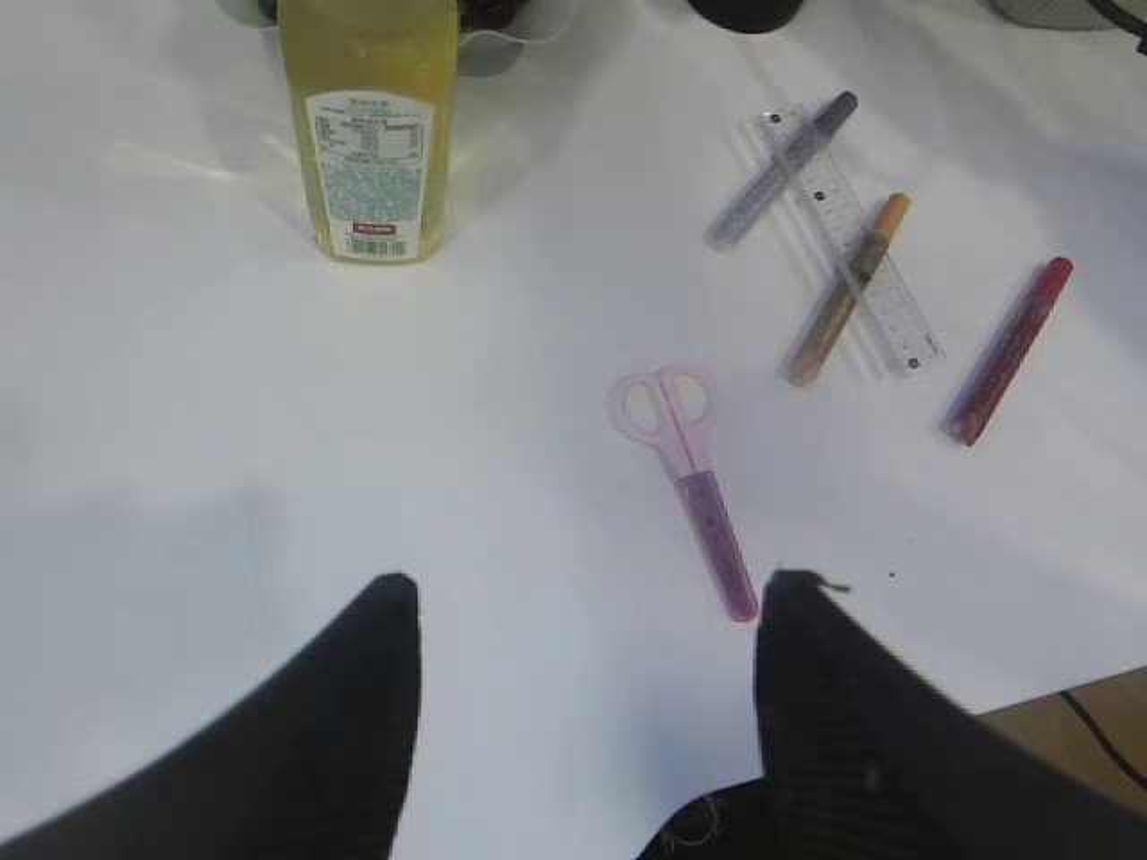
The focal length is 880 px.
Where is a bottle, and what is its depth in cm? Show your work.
Location: (371, 137)
Endpoints: (296, 132), (452, 132)
Size in pixels = 452 − 296 = 156 px
Actual size ≈ 5.7 cm
Depth = focal length × actual size / size in pixels = 880 × 5.7 / 156 = 32.2 cm
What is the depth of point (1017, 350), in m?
0.461
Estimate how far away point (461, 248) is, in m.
0.431
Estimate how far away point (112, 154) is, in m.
0.413
